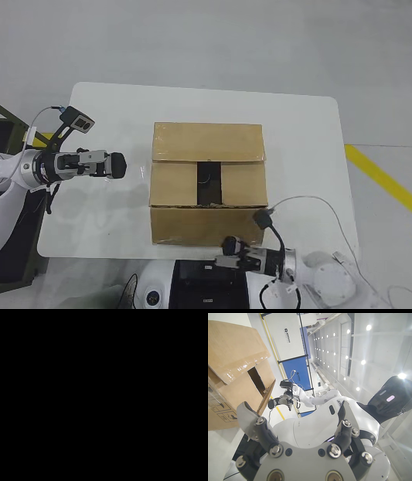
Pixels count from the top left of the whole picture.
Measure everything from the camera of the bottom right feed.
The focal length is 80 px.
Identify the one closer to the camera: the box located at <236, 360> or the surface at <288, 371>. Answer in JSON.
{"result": "box located at <236, 360>"}

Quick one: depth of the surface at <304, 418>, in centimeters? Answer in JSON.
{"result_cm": 51.4}

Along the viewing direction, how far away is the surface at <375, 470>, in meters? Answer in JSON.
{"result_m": 0.221}

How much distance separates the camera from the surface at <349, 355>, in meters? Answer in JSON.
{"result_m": 4.995}

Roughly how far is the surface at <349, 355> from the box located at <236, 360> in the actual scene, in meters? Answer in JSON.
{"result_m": 6.107}

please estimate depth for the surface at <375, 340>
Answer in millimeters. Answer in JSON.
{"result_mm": 3432}

